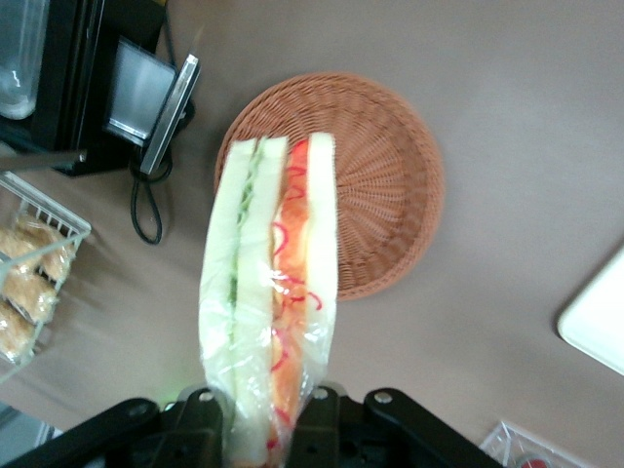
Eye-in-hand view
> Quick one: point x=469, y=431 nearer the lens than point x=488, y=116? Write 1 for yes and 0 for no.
0
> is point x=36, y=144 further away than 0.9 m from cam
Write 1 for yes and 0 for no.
0
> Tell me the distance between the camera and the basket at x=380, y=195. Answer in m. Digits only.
0.510
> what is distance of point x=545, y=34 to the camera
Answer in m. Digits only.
0.442
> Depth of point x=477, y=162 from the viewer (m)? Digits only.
0.494
